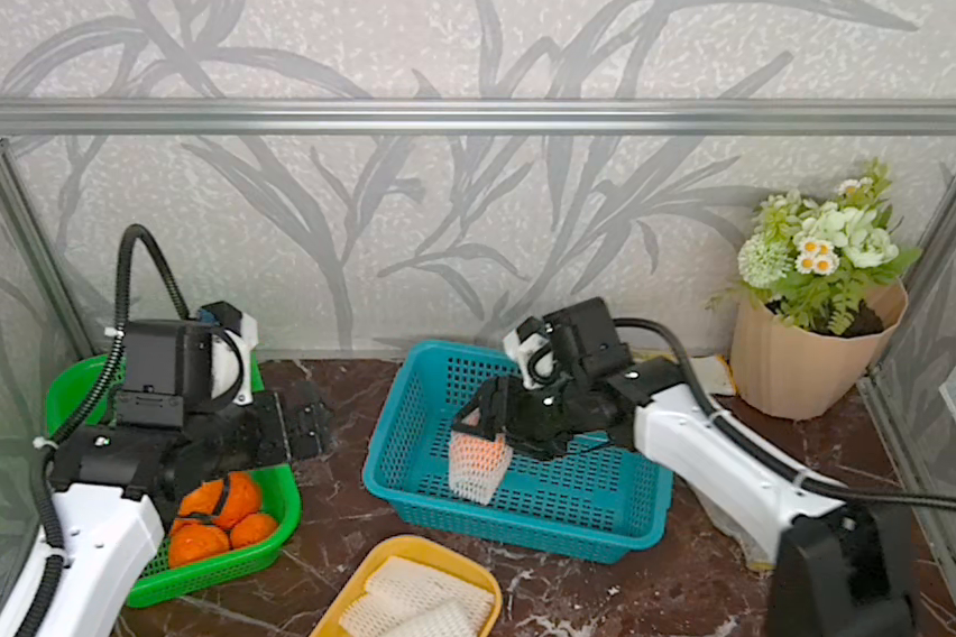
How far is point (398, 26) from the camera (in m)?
0.91
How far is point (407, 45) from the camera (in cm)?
91.7
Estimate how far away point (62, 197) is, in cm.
105.7
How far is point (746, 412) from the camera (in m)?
1.16
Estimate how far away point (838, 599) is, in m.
0.56
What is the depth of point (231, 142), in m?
1.00
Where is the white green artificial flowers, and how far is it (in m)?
(826, 261), 0.884 m
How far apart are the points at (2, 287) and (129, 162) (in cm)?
23.0
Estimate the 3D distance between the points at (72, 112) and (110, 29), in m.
0.11
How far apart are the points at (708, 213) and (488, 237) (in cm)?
29.2
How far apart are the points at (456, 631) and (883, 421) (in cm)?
74.1
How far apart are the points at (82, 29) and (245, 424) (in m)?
0.53
